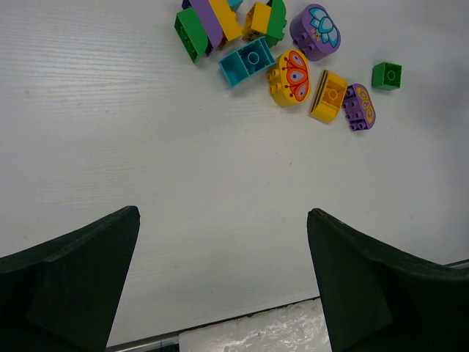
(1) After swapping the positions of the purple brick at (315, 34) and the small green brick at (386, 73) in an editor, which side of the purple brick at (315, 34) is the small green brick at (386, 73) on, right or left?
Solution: left
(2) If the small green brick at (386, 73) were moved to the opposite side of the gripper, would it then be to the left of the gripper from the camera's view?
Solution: yes
